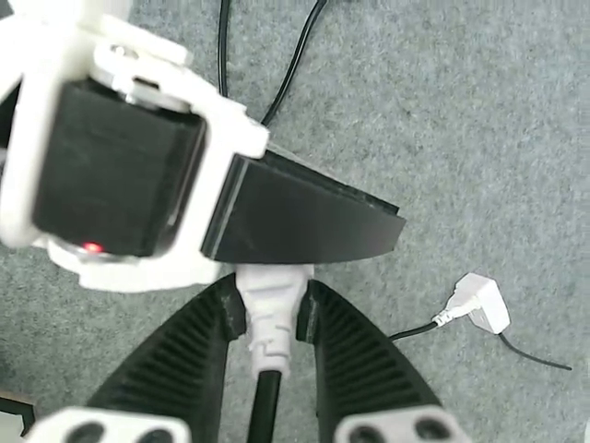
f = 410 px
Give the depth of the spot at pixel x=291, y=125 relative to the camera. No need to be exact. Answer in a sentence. Relative to the camera, the spot at pixel x=291, y=125 sits at a depth of 12 in.
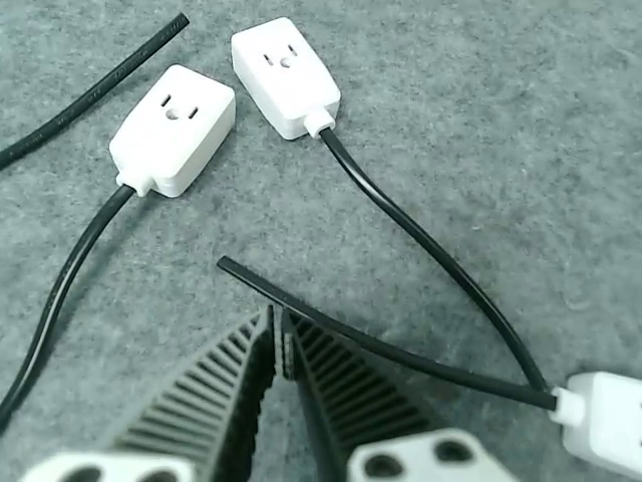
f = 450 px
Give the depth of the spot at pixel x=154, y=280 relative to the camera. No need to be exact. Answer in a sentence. Relative to the camera, the spot at pixel x=154, y=280 sits at a depth of 6 in.
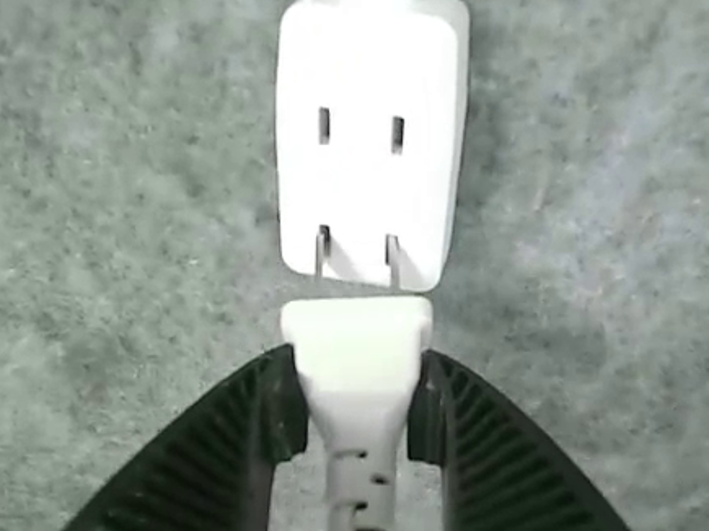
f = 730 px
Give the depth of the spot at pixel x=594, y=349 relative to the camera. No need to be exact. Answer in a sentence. Relative to the camera, the spot at pixel x=594, y=349 sits at a depth of 5 in.
